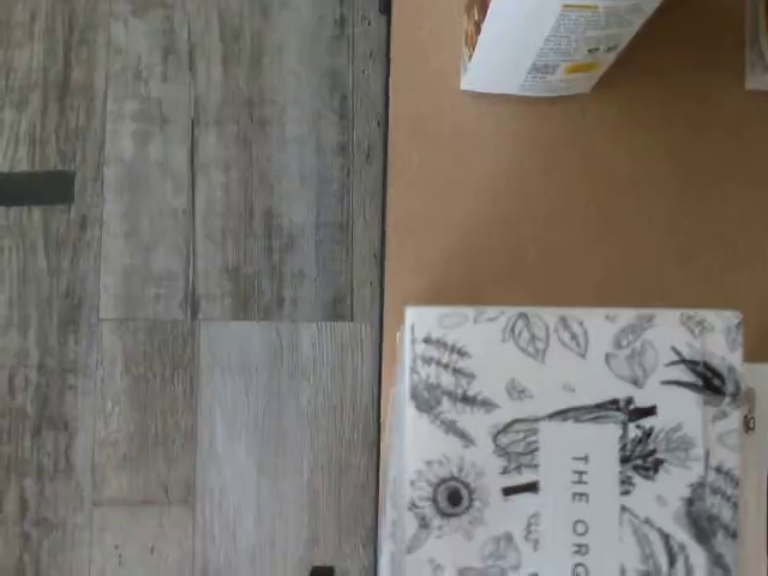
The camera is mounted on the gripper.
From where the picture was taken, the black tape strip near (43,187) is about 0.393 m away.
